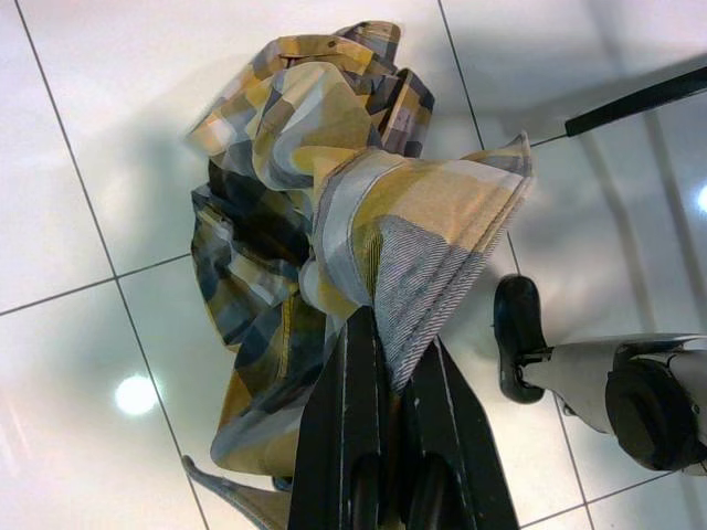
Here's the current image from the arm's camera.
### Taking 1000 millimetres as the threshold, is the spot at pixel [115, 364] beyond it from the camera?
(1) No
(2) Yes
1

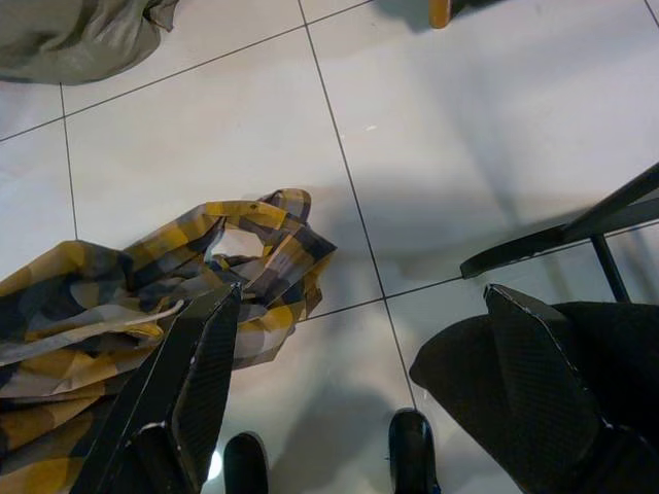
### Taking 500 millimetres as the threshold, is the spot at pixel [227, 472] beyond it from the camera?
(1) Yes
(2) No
1

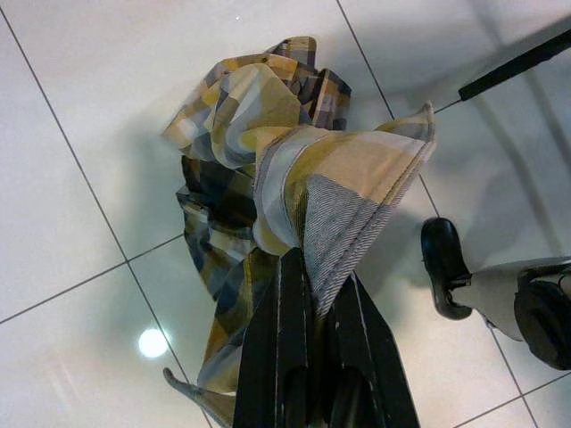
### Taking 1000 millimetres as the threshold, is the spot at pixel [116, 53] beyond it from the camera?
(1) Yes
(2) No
2

